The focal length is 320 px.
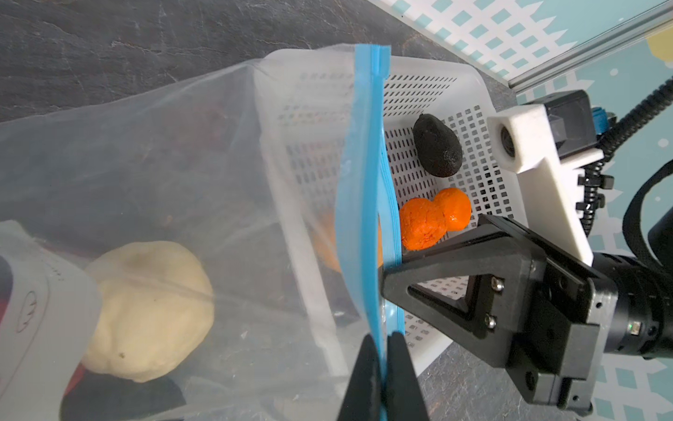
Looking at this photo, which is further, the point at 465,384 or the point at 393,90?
the point at 465,384

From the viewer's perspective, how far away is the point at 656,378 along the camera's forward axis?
20.94 inches

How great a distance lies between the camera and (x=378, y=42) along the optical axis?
1.492ft

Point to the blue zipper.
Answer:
[365,173]

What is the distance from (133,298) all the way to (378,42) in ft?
1.364

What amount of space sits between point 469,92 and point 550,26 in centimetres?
33.9

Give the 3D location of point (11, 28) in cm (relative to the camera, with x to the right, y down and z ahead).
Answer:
(-23.0, -12.3, 24.8)

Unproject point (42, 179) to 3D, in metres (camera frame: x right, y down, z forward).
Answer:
(-0.200, -0.023, 0.248)

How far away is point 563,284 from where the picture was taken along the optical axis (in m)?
0.155

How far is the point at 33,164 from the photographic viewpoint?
0.807 feet

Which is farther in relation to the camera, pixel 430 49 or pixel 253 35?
pixel 430 49

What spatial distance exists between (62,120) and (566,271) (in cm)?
34.9

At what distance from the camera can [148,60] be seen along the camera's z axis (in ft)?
0.953

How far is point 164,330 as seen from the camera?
0.230 m

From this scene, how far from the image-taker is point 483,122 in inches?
16.93

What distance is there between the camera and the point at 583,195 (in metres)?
0.168

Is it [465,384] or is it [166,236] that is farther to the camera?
[465,384]

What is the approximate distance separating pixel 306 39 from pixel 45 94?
24.6cm
